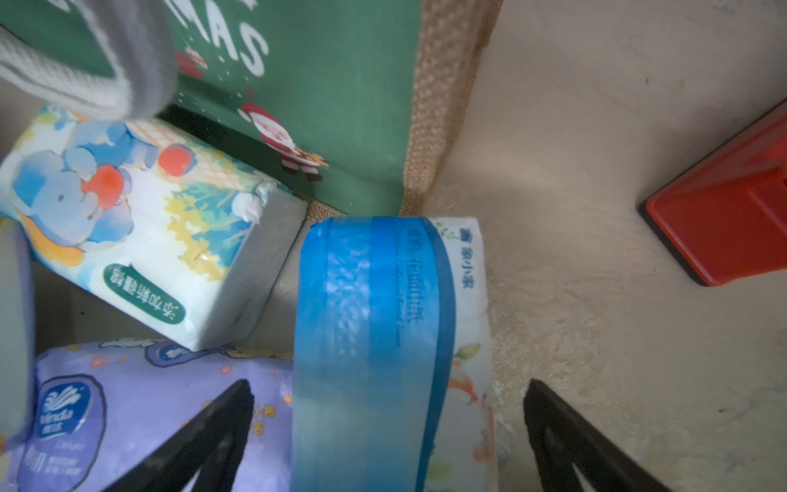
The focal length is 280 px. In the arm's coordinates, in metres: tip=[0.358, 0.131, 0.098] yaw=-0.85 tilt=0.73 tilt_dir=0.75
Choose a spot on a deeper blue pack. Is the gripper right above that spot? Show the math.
Deeper blue pack: pixel (369, 319)
Spot straight below the gripper: (390, 401)
Offset right in the image: about -0.006 m
Offset up in the image: about 0.025 m
Image right, in the arm's axes = (cos(yaw), sin(yaw)) = (cos(-0.85), sin(-0.85)) = (0.660, -0.751)
Image up, in the arm's axes = (-sin(yaw), cos(yaw)) = (0.751, 0.660)
Move = offset right * image right + offset up * image up = -0.006 * (0.660, -0.751) + 0.025 * (0.751, 0.660) = (0.015, 0.021) m
Goal = tip + move = (0.358, 0.131) + (0.015, 0.021) = (0.373, 0.152) m
Distance to move = sqrt(0.015^2 + 0.021^2) = 0.026 m
Lined up (within 0.02 m)? 0.026 >= 0.02, so no
